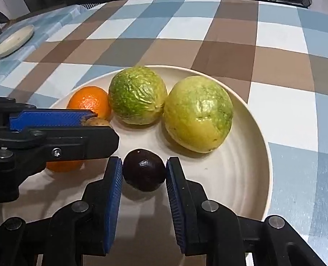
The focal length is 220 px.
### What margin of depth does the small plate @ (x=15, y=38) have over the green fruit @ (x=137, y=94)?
50.9 cm

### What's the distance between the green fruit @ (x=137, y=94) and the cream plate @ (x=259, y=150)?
8.8 cm

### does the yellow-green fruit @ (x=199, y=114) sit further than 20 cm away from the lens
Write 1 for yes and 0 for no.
0

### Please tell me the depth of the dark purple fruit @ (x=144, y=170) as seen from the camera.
11.7 cm

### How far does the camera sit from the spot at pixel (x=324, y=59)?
18.9 cm

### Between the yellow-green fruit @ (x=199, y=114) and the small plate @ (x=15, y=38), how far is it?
86.6 cm

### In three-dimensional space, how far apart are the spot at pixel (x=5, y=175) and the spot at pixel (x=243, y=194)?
12.4 cm

